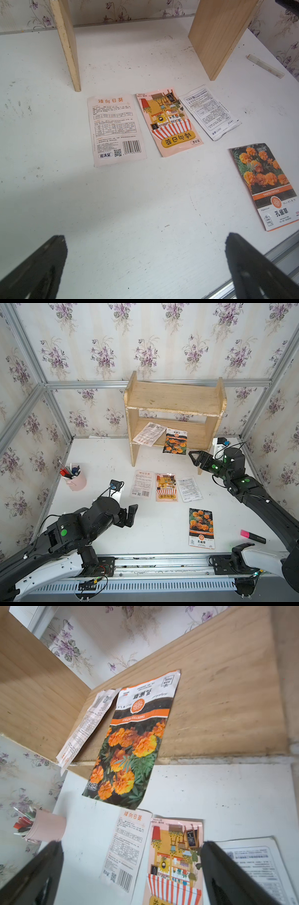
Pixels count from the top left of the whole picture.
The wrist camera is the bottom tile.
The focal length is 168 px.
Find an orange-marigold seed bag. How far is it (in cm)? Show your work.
Location: (131, 746)
Edges: (109, 803), (155, 679)
Apparent span = sqrt((155 - 109)**2 + (803 - 679)**2) = 132 px
Actual span ~ 17.0 cm
Depth = focal length * actual span / apparent span = 168 * 17.0 / 132 = 21.6 cm
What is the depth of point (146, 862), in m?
0.356
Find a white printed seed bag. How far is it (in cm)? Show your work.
Location: (87, 725)
Edges: (60, 766), (110, 689)
Apparent span = sqrt((110 - 60)**2 + (766 - 689)**2) = 92 px
Actual span ~ 17.3 cm
Depth = focal length * actual span / apparent span = 168 * 17.3 / 92 = 31.6 cm
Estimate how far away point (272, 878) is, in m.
0.228
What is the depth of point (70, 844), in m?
0.553
